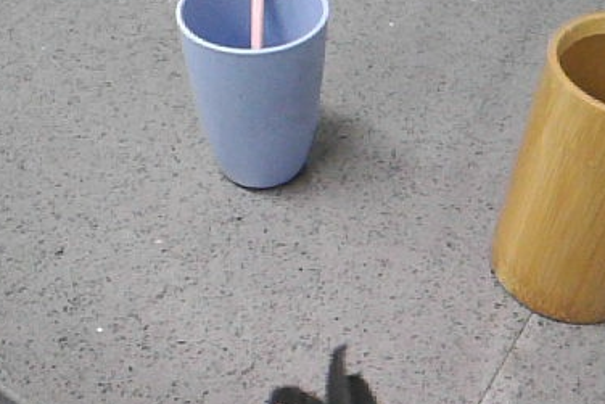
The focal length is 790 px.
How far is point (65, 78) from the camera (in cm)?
53.9
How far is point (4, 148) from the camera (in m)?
0.489
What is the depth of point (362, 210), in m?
0.457
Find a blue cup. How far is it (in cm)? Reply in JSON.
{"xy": [256, 97], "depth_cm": 40.2}
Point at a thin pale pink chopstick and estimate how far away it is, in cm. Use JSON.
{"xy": [259, 16], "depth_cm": 43.3}
